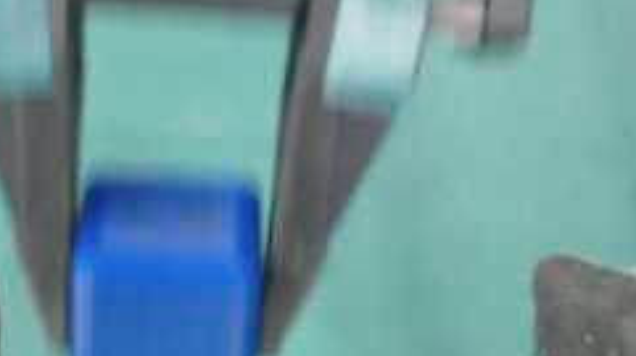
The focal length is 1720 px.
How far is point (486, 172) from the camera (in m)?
0.575
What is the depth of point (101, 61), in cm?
59.9
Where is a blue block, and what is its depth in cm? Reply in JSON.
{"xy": [167, 259], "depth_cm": 27.9}
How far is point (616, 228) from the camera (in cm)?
56.1
